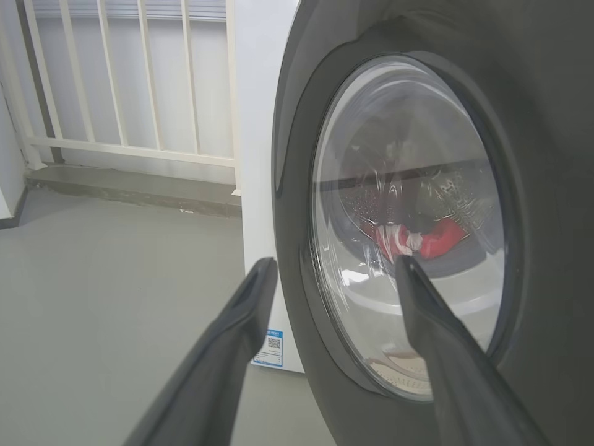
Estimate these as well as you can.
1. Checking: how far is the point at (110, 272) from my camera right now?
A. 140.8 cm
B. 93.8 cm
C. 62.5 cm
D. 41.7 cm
B
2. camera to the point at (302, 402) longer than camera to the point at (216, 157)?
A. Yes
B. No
B
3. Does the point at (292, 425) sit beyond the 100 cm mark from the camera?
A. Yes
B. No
B
